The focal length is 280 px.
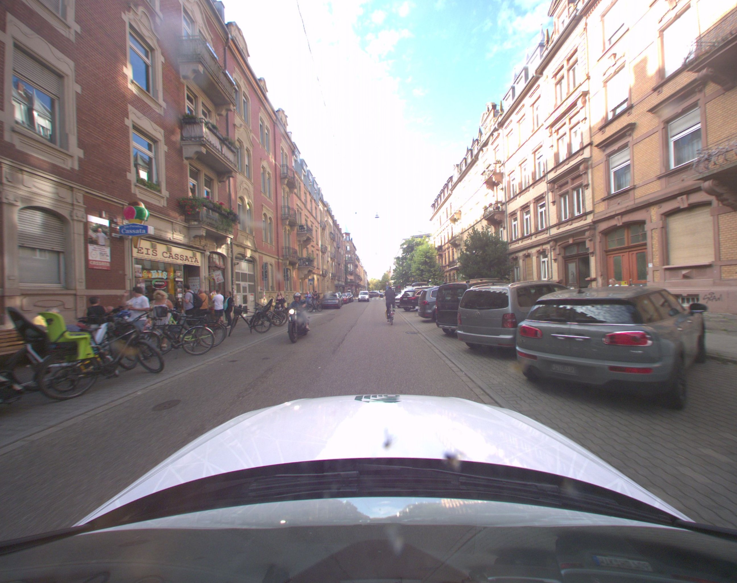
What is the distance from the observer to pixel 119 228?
28.2 feet

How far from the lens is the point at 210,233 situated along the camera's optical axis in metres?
13.3

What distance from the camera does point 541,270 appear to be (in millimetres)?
20143

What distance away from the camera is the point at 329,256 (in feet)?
156

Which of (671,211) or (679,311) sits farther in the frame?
(671,211)

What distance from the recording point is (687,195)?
10416 millimetres

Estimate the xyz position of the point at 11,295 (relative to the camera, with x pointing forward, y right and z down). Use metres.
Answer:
(6.09, -7.99, 0.11)

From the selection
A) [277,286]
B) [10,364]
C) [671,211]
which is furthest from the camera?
[277,286]

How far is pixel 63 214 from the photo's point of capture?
7233mm

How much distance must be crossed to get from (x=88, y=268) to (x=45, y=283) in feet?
3.00

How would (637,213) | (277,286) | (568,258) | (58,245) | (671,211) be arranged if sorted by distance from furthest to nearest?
(277,286)
(568,258)
(637,213)
(671,211)
(58,245)

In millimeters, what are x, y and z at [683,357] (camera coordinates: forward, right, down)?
(3480, 3909, 845)

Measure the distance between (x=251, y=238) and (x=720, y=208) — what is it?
70.9ft

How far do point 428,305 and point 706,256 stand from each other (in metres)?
10.2

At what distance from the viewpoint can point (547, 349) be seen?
3.88m

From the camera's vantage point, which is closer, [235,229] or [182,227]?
[182,227]

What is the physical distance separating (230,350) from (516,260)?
2343 cm

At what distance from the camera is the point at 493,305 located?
5.90 metres

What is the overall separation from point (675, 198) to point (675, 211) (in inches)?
20.1

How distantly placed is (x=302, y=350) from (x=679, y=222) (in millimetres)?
15080

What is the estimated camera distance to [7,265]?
19.9 feet

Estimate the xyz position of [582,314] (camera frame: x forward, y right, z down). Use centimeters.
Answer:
(426, 322, 38)

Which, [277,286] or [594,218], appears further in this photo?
[277,286]
